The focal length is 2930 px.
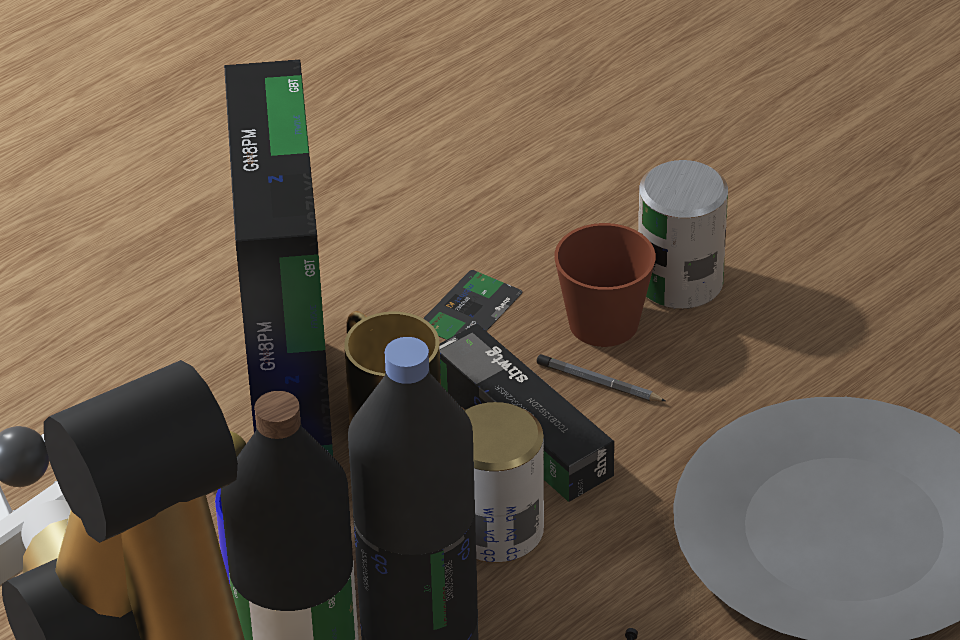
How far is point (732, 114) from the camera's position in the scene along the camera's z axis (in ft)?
8.831

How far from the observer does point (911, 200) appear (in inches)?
102.27

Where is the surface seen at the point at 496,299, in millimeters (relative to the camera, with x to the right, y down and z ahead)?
(14, -18, 2509)

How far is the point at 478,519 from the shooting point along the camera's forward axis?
225.0 centimetres

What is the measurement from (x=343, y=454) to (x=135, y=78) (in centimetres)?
54.3

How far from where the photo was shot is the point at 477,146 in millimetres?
2664

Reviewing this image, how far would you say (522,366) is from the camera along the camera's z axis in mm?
2389

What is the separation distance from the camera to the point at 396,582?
210.3 cm

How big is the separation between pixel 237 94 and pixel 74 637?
571 millimetres

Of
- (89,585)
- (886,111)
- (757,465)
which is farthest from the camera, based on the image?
(886,111)

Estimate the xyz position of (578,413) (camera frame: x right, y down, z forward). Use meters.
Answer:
(0.079, 0.075, 2.347)

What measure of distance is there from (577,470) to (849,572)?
8.94 inches

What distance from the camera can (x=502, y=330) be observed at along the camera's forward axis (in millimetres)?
2481

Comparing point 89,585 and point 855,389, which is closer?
point 89,585

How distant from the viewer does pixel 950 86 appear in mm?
2717

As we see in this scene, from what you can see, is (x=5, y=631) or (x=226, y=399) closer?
(x=5, y=631)

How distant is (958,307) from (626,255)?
11.30 inches
